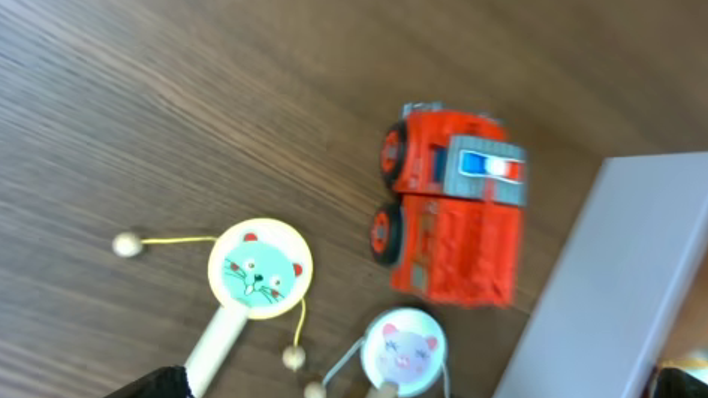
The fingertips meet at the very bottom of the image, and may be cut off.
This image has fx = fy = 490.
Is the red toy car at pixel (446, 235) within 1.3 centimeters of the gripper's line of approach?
No
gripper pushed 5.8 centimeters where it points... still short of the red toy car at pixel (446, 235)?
Yes
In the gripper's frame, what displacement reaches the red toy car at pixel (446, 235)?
1.1 centimeters right, 2.9 centimeters down, 12.1 centimeters forward
